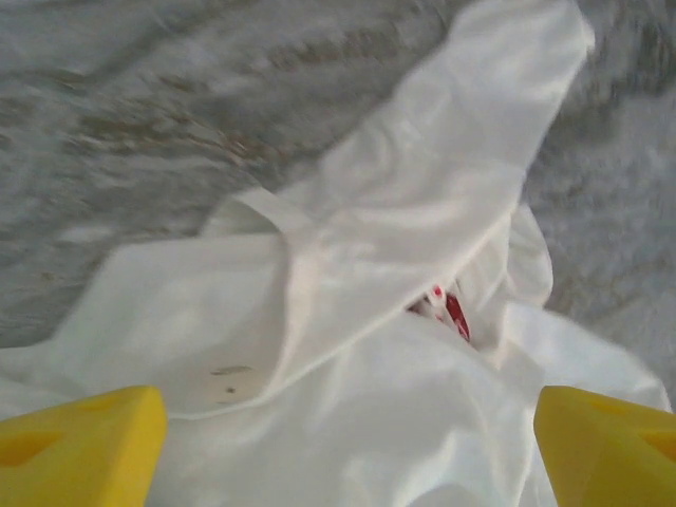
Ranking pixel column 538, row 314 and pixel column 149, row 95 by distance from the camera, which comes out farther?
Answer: Pixel column 149, row 95.
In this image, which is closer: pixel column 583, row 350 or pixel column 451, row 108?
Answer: Pixel column 583, row 350.
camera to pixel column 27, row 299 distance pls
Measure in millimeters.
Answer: About 244 mm.
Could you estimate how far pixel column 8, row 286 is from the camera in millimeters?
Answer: About 246 mm.
